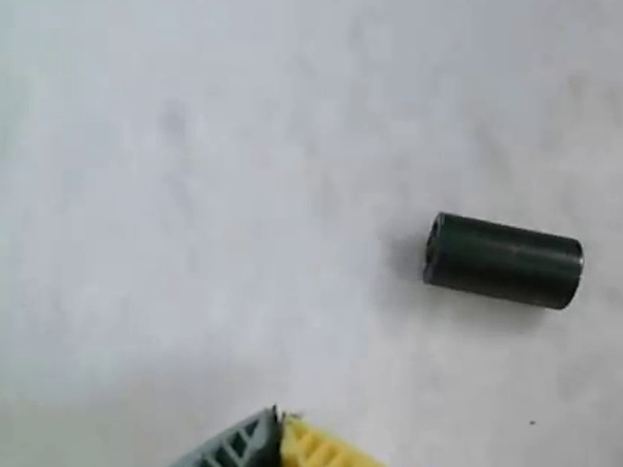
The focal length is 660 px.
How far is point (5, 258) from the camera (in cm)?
15.9
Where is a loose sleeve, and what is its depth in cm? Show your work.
Pixel: (501, 260)
Edges: (496, 297), (510, 226)
Span in the image = sqrt((510 - 496)**2 + (297 - 226)**2) = 72 px
Actual span ~ 1.7 cm
Distance from the camera = focal length * actual span / span in the image = 660 * 1.7 / 72 = 15.6 cm
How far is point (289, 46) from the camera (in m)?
0.182
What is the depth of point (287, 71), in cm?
17.9
